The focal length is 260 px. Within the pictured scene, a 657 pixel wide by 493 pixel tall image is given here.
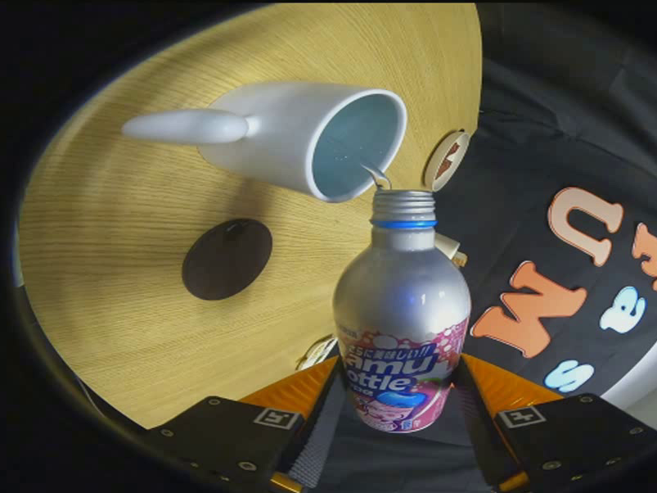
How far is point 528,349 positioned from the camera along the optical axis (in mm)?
538

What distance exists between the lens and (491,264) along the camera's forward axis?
59.0cm

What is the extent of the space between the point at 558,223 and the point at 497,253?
0.206 metres

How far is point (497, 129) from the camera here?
572 millimetres

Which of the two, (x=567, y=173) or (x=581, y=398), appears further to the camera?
(x=567, y=173)

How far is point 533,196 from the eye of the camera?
52.6 centimetres

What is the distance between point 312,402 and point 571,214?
76.5 cm

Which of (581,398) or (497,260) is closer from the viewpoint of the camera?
(581,398)

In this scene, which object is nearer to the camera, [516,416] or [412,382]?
[516,416]

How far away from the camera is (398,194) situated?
10.0 cm

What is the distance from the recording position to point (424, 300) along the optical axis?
0.304 feet

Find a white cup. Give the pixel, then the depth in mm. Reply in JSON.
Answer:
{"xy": [304, 135], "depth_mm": 91}

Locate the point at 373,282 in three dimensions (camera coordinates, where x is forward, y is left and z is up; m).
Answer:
(0.101, -0.017, -0.016)

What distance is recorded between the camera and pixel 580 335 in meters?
0.452

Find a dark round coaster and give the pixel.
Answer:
(227, 259)

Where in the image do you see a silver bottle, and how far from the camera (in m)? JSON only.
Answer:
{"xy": [402, 319], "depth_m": 0.093}

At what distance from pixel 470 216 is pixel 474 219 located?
1.3 cm

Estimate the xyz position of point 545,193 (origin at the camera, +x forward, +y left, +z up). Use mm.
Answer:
(507, -557, 175)

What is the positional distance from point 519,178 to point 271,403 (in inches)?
29.49

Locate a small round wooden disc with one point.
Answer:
[445,160]

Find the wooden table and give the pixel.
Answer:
[132,287]

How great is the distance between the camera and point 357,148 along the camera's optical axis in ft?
0.489
